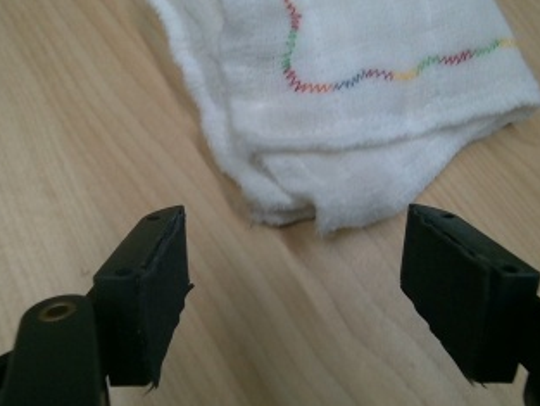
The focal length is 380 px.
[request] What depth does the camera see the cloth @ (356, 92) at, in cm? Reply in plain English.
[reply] The camera is 15.3 cm from the cloth @ (356, 92).
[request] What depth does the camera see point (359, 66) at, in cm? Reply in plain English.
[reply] The camera is 15.5 cm from point (359, 66).
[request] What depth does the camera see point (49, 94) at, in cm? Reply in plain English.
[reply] The camera is 14.6 cm from point (49, 94).
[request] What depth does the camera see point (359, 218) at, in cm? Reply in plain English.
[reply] The camera is 14.6 cm from point (359, 218).
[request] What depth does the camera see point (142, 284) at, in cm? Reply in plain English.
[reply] The camera is 6.4 cm from point (142, 284).
